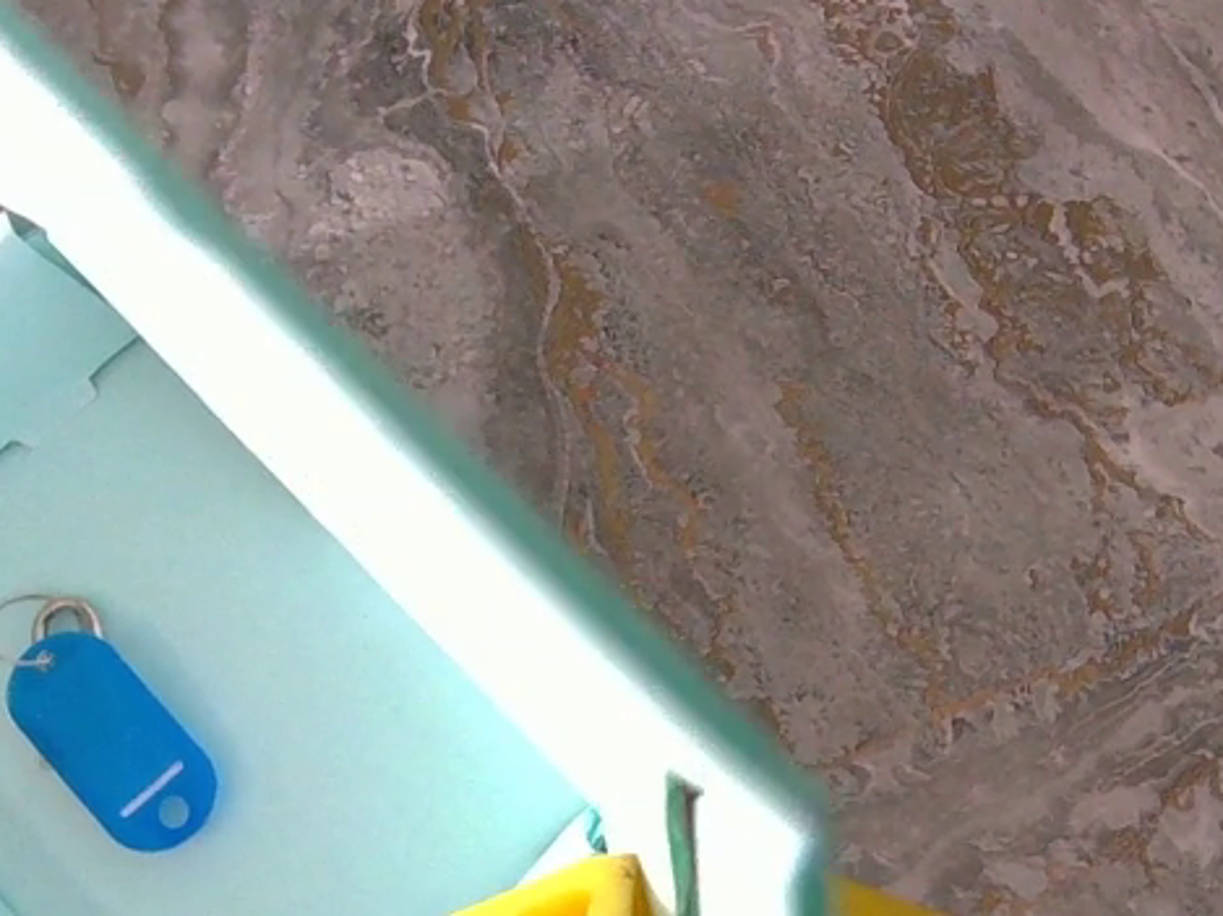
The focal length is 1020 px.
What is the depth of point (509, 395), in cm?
21.7
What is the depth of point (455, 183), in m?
0.226
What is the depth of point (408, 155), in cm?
22.8
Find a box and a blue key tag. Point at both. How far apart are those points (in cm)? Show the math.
Box: pixel (108, 416), depth ≈ 21.7 cm
Blue key tag: pixel (79, 703), depth ≈ 19.7 cm
Gap across the image ≈ 5.8 cm
Depth gap = 21.7 - 19.7 = 2.0 cm
Total distance = sqrt(gap across the image^2 + depth gap^2) = sqrt(5.8^2 + 2.0^2) = 6.1 cm
